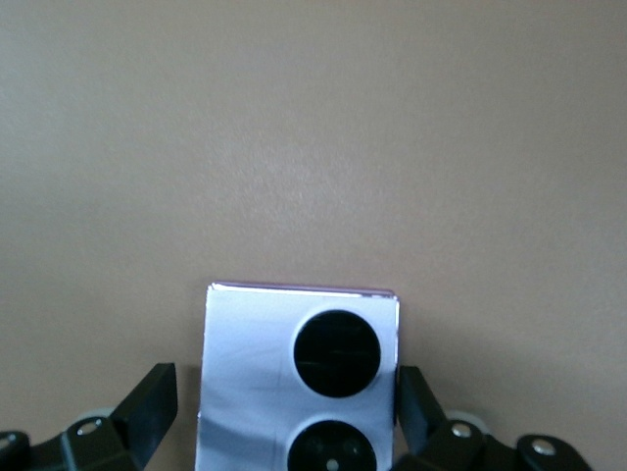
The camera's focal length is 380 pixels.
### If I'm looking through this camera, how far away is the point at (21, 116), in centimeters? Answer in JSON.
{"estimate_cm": 17.2}

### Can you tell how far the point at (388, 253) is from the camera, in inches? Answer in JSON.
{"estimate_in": 6.2}

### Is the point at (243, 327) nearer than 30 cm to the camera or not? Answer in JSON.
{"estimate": true}

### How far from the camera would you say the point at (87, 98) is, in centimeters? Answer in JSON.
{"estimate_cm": 17.1}

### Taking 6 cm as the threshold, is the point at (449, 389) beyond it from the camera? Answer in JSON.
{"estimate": true}

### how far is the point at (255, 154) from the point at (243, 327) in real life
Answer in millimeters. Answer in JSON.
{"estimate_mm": 73}

